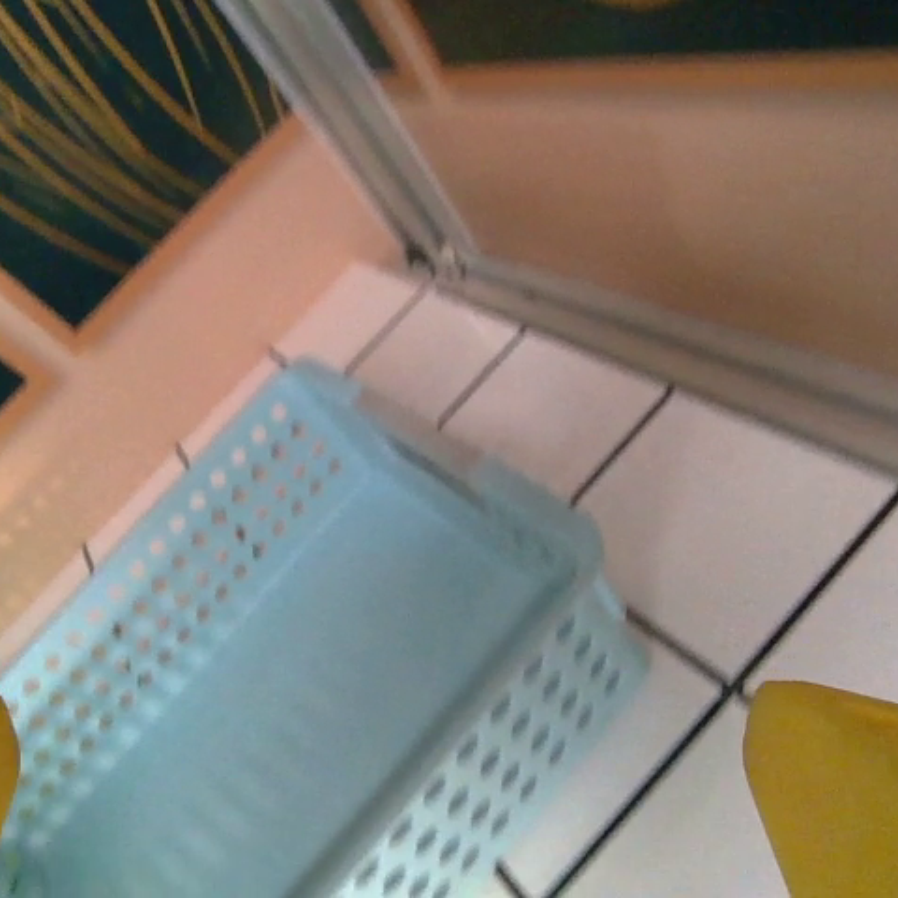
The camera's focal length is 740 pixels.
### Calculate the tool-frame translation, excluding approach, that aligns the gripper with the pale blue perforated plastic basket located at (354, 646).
0.6 centimeters left, 15.9 centimeters down

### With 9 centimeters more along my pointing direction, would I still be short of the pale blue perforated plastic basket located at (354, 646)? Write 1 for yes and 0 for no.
1

